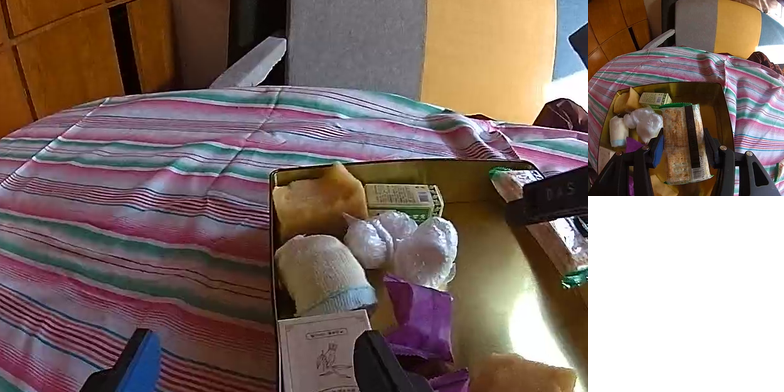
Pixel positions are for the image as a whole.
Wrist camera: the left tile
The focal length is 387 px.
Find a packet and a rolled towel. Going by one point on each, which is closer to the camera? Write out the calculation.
Packet: at (579, 250), depth ≈ 18.1 cm
Rolled towel: at (318, 275), depth ≈ 25.1 cm
Compare the depths: 18.1 < 25.1
Closer to the camera: packet
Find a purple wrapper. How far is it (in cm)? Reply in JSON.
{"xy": [422, 316], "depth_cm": 22.1}
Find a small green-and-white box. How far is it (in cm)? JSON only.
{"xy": [403, 200], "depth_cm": 32.1}
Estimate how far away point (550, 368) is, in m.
0.169
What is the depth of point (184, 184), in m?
0.423
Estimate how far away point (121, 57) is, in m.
1.064
